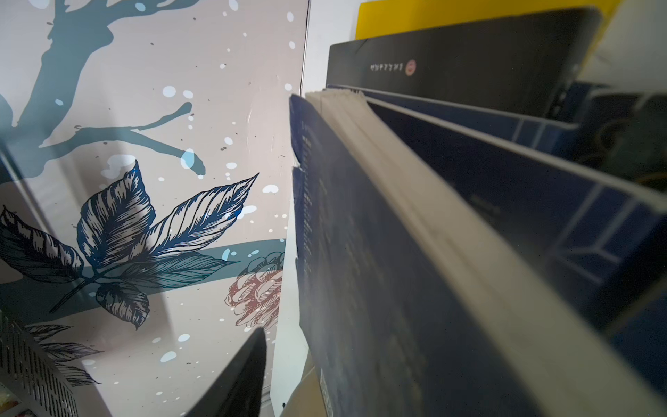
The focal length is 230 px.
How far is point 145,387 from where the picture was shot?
21.75 inches

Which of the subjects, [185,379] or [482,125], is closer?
[482,125]

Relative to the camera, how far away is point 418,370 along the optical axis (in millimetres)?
76

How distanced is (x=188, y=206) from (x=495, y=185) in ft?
1.391

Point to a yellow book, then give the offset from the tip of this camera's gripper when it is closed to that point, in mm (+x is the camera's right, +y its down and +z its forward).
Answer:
[414,14], offset (47, -154, 40)

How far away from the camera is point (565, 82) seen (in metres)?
0.072

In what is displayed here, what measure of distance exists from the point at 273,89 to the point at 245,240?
0.270 meters

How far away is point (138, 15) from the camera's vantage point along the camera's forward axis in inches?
9.83

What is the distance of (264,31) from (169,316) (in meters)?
0.524

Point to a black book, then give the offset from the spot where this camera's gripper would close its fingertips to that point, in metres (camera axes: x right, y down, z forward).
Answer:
(469, 61), offset (0.053, -0.103, -0.005)

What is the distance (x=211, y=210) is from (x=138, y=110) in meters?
0.166

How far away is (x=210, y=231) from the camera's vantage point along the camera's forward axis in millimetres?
424

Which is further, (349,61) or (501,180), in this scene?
(349,61)

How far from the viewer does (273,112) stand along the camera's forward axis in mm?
362

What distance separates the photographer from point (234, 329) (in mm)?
591

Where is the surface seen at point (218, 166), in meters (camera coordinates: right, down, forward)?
(-0.180, -0.058, 0.371)

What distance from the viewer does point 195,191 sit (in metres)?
0.376

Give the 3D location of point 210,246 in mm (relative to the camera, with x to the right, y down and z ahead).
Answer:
(-230, 71, 440)
